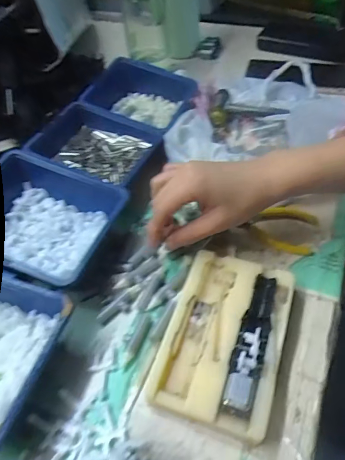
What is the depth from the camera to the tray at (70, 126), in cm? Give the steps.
Opposite edges: (23, 148), (161, 135)
Physical size across the line of sight ≈ 16.1 cm
Apparent size = √((161 − 23)² + (148 − 135)²) = 139 px
Focal length ≈ 370 px
Depth = focal length × physical size ÷ apparent size = 370 × 16.1 ÷ 139 = 42.9 cm
